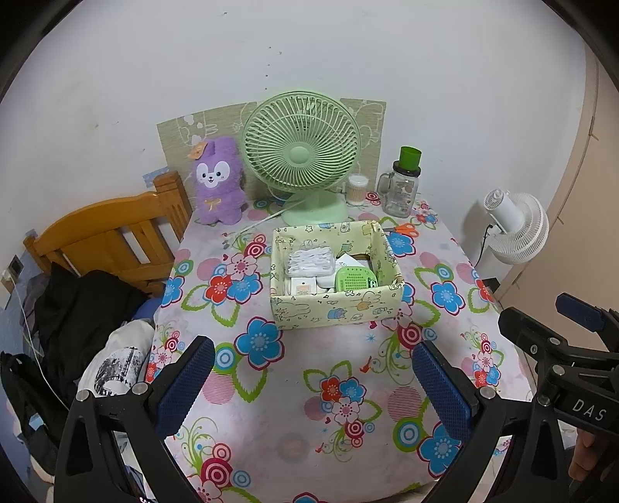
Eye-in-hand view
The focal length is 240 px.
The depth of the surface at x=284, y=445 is 10.6 inches.
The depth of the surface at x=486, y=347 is 13.7 inches.
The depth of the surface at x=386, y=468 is 9.3 inches.
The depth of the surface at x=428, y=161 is 24.8 inches.
